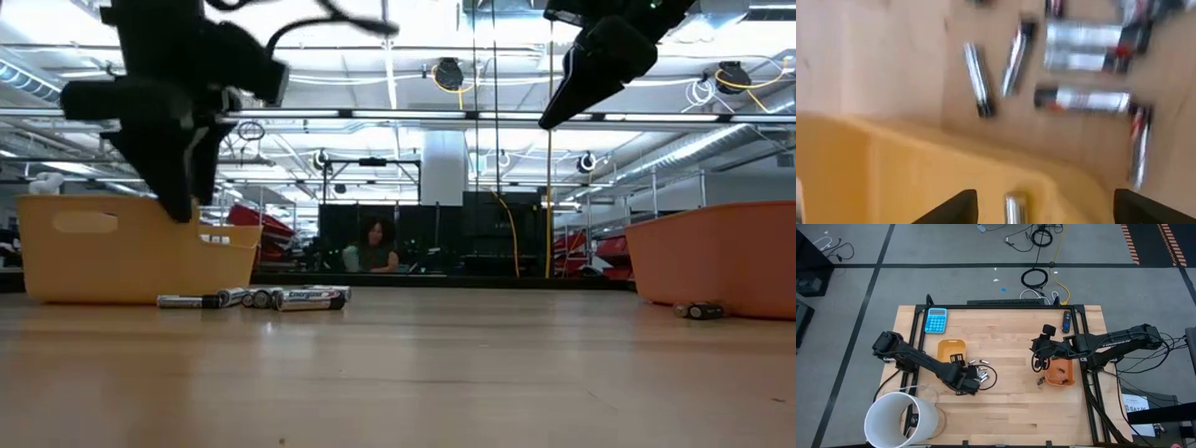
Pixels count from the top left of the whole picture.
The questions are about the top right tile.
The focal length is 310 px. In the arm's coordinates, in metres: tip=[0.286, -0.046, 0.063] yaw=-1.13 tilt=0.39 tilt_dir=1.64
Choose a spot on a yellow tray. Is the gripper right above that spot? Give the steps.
Yellow tray: at (853, 187)
Spot straight below the gripper: (1083, 158)
Offset right in the image ≈ -0.173 m
Offset up in the image ≈ -0.034 m
Image right, in the arm's axes = (cos(yaw), sin(yaw)) = (cos(-1.13), sin(-1.13)) = (0.427, -0.904)
Image up, in the arm's axes = (-sin(yaw), cos(yaw)) = (0.904, 0.427)
Move = offset right · image right + offset up · image up = -0.173 · (0.427, -0.904) + (-0.034) · (0.904, 0.427) = (-0.105, 0.142) m
Goal = tip + move = (0.286, -0.046) + (-0.105, 0.142) = (0.181, 0.096) m
Distance to move = √((-0.105)² + 0.142²) = 0.177 m
Lined up (within 0.02 m)? 0.177 ≥ 0.02, so no
